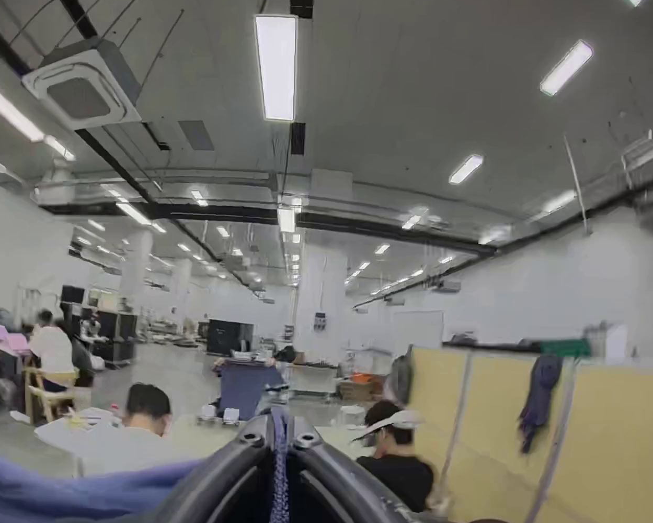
The spot at pixel (151,263) is farther from the camera than the spot at pixel (303,84) by 2.83 metres.
From the camera's viewpoint, the closer of the spot at pixel (275,99) and the spot at pixel (247,80) is the spot at pixel (275,99).
The spot at pixel (220,310) appears at a camera distance of 7.47 metres.
